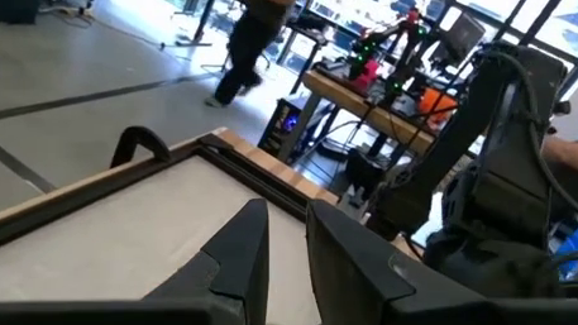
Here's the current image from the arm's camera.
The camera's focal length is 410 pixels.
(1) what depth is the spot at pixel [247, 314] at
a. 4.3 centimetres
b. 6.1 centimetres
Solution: b
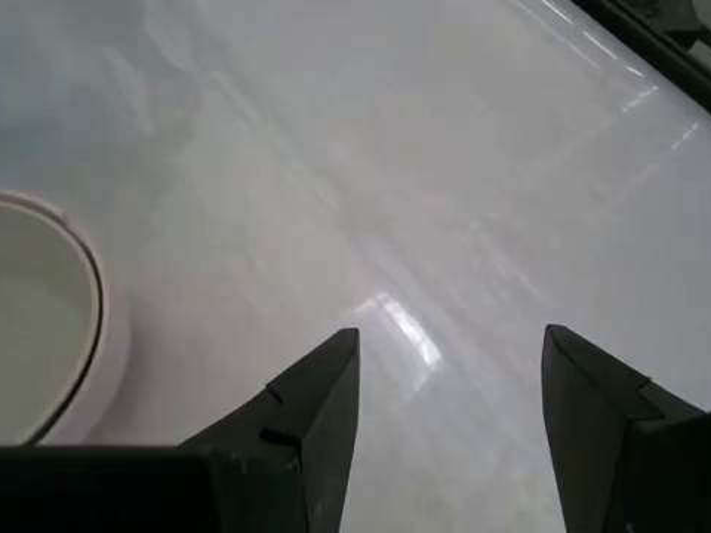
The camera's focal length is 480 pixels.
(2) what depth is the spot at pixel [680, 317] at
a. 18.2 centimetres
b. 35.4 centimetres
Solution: b
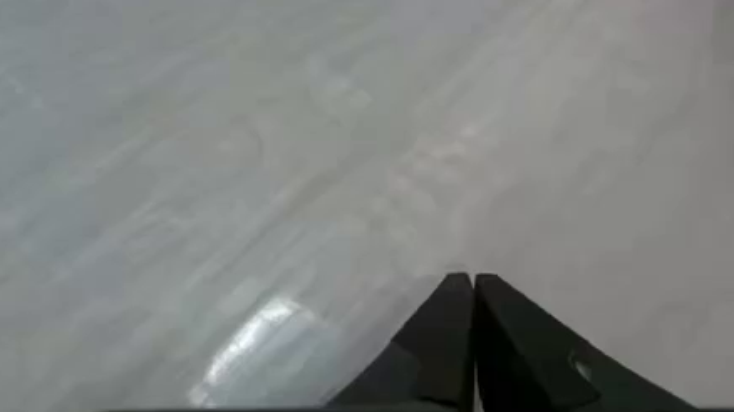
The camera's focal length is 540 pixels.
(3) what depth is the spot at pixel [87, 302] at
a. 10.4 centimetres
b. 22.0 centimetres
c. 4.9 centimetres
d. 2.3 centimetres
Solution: a
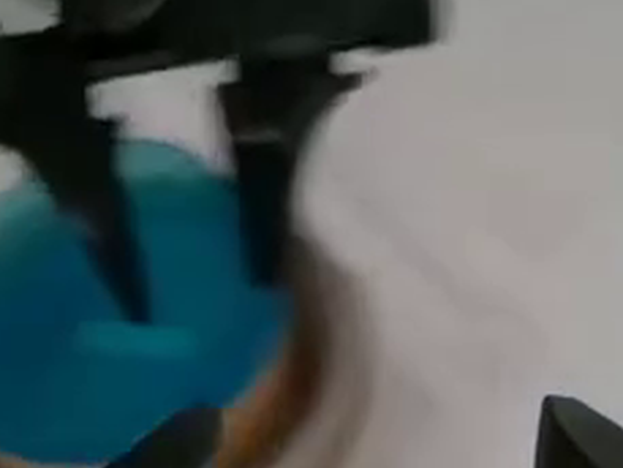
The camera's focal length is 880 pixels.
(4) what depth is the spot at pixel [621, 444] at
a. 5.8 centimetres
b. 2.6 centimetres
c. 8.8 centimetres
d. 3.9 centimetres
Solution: c
